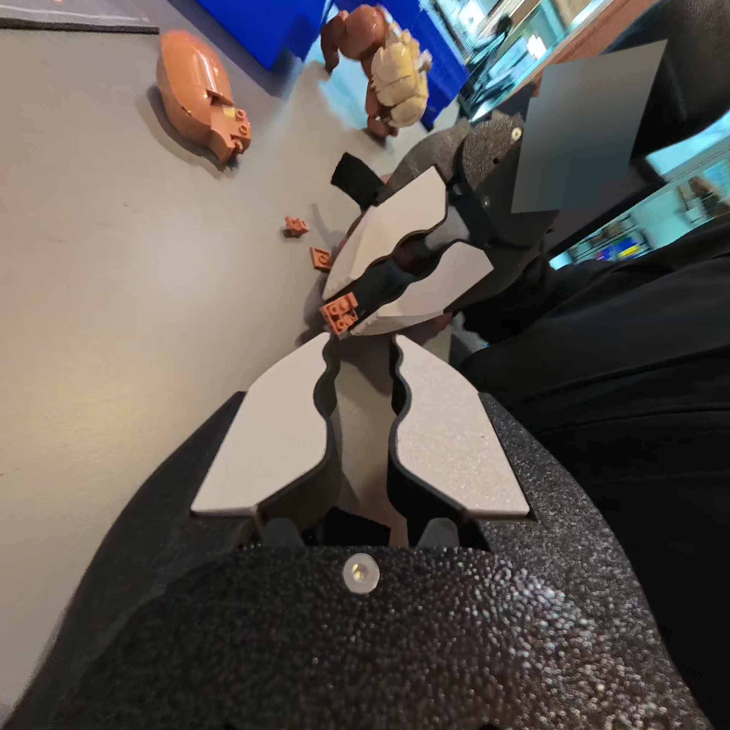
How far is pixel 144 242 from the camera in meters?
0.14

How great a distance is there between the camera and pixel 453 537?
5.7 cm

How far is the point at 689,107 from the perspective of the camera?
101 millimetres

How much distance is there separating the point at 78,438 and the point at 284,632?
0.325ft

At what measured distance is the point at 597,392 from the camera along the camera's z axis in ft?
0.71

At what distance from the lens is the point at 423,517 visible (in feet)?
0.23

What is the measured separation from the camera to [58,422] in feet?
0.32

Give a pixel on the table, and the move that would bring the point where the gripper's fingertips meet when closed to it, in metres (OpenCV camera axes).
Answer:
(118, 276), offset (-0.099, -0.025, -0.018)

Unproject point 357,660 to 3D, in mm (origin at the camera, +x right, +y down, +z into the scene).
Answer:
(-1, 39, 41)

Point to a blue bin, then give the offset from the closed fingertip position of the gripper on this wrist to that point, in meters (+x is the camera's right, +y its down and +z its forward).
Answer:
(256, 23), offset (-0.082, -0.250, 0.092)

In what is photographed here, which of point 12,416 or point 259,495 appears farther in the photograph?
point 12,416

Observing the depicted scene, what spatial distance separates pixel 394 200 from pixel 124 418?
15.8cm

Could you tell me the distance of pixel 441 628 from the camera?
4.3 cm

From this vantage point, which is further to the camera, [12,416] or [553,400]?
[553,400]

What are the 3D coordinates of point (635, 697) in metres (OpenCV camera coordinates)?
(0.033, 0.041, 0.038)

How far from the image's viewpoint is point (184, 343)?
132 mm

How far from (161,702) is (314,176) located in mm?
288

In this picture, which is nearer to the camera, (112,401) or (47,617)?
(47,617)

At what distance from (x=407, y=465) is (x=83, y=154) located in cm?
18.6
